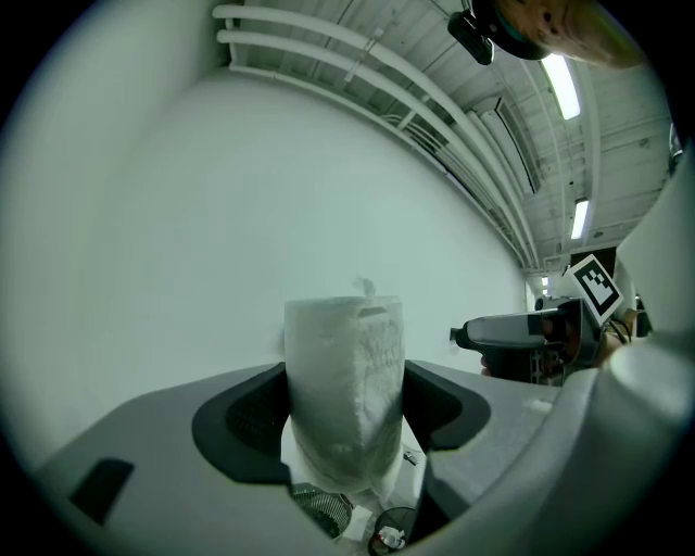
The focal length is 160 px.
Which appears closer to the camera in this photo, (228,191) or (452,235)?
(228,191)

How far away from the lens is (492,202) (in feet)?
5.334

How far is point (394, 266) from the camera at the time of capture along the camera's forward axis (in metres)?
0.915

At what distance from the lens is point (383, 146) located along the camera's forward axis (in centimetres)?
104.9

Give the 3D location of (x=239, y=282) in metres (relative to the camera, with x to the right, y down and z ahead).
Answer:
(-0.406, 0.020, 0.555)

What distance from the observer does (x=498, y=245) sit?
208.7cm

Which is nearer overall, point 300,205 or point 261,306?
point 261,306

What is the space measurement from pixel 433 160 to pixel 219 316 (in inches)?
74.14

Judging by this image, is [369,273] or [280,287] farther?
[369,273]

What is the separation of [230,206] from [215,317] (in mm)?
443

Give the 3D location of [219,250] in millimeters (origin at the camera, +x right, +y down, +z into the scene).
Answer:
(-486, -104, 531)

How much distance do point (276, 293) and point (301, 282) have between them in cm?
11.1

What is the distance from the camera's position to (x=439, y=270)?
3.686 feet

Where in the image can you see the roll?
[344,381]

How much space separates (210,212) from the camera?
0.520 metres

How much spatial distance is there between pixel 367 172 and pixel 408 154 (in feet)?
2.089

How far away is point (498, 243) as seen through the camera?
82.66 inches

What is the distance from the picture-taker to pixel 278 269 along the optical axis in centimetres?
62.9
